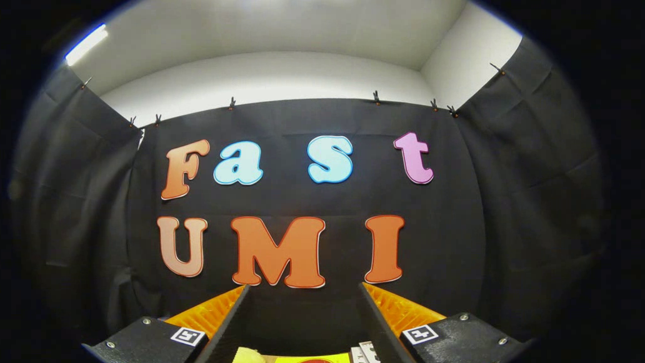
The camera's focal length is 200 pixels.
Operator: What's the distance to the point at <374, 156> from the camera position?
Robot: about 869 mm
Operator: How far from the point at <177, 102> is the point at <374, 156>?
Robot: about 1742 mm
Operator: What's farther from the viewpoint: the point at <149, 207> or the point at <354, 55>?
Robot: the point at <354, 55>
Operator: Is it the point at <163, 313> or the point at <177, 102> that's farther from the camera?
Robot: the point at <177, 102>
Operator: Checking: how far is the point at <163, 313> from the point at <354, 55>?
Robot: about 2868 mm
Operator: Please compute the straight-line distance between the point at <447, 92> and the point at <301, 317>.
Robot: about 2186 mm
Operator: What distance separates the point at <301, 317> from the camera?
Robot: about 604 mm
